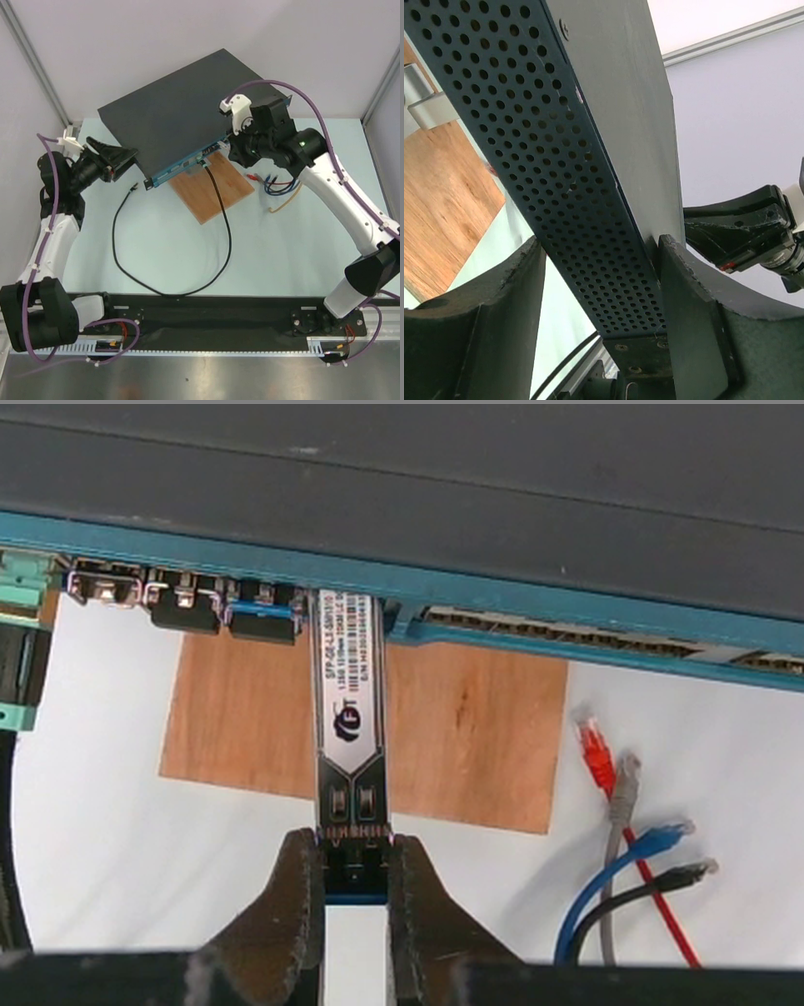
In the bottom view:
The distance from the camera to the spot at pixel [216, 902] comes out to 41.3 centimetres.
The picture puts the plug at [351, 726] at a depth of 13.6 centimetres.
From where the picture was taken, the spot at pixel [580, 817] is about 43.5 centimetres away.
